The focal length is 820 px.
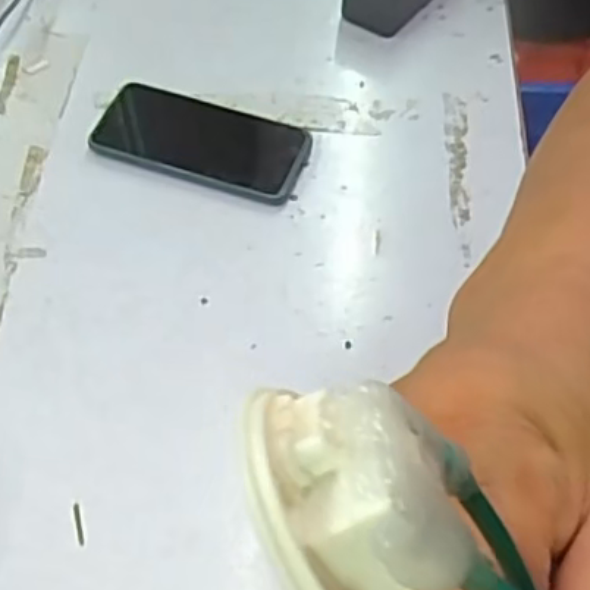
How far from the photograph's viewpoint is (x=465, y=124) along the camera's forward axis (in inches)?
26.30

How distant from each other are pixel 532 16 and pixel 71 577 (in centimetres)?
100.4

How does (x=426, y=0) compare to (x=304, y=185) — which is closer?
(x=304, y=185)

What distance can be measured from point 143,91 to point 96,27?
0.385ft

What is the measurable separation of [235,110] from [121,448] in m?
0.289

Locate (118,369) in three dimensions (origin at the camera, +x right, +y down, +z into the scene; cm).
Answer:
(-11.5, 4.8, 52.6)

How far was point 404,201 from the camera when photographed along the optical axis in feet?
2.021

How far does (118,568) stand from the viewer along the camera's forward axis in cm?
45.3

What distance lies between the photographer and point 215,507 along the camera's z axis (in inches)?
18.67

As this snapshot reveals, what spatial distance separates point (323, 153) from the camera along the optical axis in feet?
2.096

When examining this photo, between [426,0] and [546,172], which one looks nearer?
[546,172]

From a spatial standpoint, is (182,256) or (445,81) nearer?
(182,256)

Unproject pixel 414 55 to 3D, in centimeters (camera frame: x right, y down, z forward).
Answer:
(10.1, -20.4, 71.6)

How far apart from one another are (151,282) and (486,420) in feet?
1.445

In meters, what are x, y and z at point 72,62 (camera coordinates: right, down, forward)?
(-0.185, -0.192, 0.685)

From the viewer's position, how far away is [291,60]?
699mm

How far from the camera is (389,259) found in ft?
1.917

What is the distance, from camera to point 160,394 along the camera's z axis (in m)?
0.517

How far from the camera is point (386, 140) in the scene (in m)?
0.655

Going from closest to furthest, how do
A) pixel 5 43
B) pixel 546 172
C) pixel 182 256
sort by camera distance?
1. pixel 546 172
2. pixel 182 256
3. pixel 5 43

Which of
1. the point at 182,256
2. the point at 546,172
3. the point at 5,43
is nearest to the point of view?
the point at 546,172

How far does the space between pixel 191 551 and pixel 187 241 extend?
224mm

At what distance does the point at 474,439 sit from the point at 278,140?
513 millimetres
